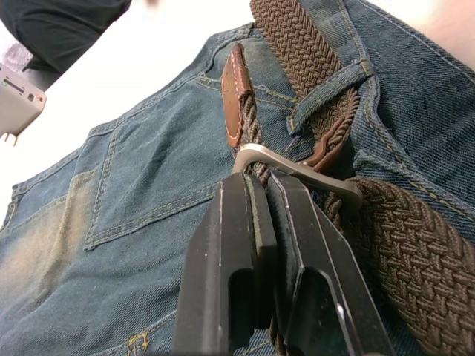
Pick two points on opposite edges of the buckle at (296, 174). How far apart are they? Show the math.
Real span ~ 4.6 cm
Opposite edges: (236, 155), (362, 196)
Span in pixels = sqrt((362 - 236)**2 + (196 - 155)**2) = 133 px
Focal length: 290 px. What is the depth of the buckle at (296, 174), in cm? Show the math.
Depth = focal length * real span / span in pixels = 290 * 4.6 / 133 = 10.0 cm
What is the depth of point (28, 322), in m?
0.23
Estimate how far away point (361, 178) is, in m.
0.11
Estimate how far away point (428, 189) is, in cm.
11.0
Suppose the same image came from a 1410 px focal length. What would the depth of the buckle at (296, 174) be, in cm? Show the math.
Depth = focal length * real span / span in pixels = 1410 * 4.6 / 133 = 48.8 cm
